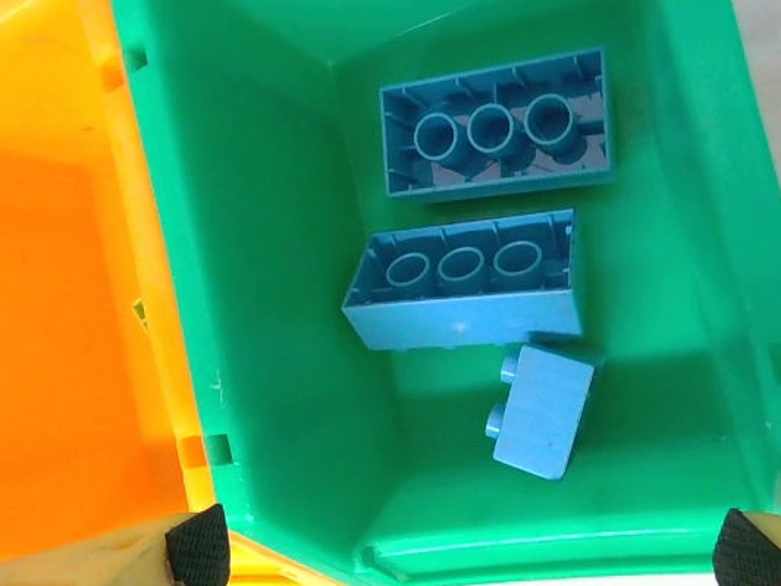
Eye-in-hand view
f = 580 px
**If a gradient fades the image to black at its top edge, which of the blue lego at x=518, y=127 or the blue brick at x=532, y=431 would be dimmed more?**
the blue lego

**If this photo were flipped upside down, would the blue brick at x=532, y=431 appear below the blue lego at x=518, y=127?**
no

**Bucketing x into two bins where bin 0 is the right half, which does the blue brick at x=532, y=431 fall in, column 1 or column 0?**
column 0

